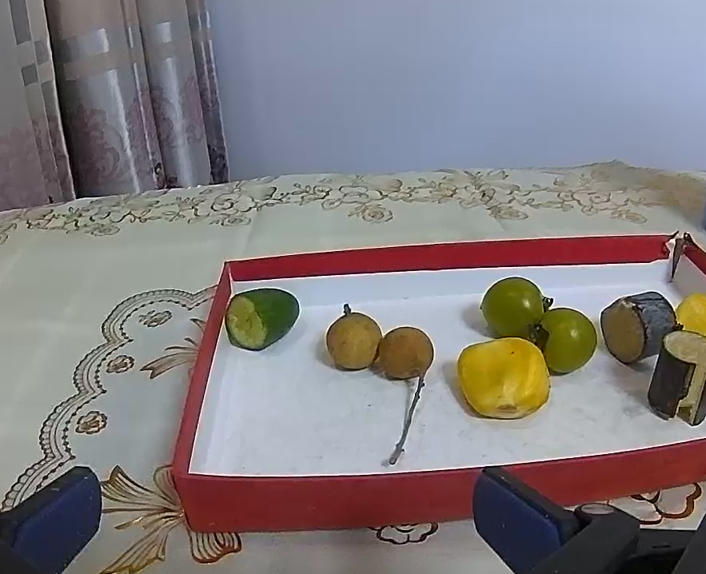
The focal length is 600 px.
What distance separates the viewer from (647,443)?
0.258 m

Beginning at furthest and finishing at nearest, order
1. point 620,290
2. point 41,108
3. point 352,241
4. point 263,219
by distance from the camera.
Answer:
point 41,108
point 263,219
point 352,241
point 620,290

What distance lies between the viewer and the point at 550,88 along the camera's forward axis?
1078 mm

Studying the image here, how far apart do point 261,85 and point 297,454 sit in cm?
113.2

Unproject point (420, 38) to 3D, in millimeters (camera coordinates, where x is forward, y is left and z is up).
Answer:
(1110, -140, 490)

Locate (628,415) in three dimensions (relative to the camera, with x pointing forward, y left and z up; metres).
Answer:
(0.276, -0.140, -0.062)

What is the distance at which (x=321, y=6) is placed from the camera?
1.138 metres

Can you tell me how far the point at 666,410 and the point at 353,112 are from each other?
3.458 ft

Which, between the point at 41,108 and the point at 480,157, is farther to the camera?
the point at 480,157

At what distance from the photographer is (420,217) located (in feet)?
1.640

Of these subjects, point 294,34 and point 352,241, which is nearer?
point 352,241

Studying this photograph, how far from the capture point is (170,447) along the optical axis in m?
0.269

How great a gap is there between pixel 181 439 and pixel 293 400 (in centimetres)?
8.0

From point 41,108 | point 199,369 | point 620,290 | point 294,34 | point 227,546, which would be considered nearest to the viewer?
point 227,546

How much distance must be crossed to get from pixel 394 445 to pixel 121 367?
168 millimetres

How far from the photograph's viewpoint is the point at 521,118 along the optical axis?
1.122 meters

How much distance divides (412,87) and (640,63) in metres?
0.461

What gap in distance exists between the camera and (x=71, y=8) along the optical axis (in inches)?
29.71

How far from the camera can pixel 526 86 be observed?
1.090 meters

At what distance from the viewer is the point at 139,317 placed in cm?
37.8

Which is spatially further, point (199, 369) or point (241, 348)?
point (241, 348)

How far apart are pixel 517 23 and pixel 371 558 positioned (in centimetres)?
106.8

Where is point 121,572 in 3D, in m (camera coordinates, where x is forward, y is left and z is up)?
(0.202, 0.089, -0.111)
